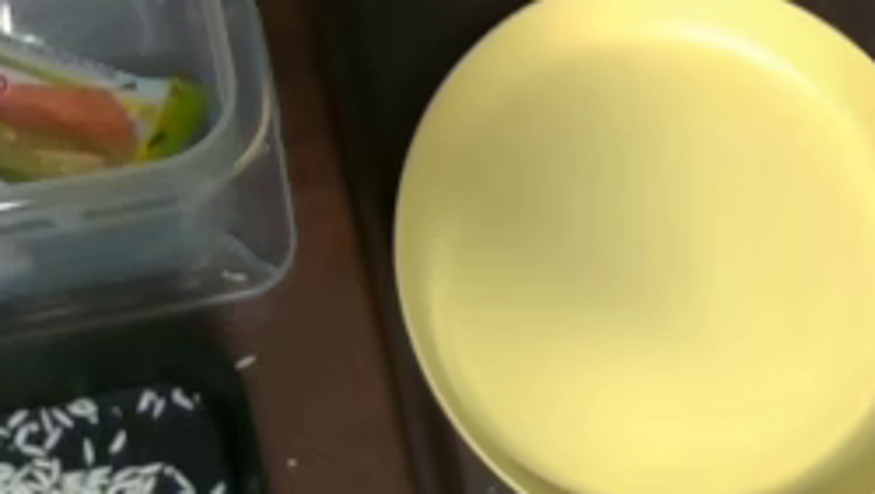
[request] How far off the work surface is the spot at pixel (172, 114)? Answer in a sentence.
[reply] Its height is 1.9cm.
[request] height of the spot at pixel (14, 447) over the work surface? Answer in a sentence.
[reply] Its height is 0.0cm.
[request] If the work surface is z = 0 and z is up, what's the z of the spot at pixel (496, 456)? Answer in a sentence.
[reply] Its height is 1.5cm.
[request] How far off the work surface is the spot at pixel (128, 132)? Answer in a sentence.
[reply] It's 1.8cm up.
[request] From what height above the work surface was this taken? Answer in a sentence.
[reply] The camera is at 33.8cm.
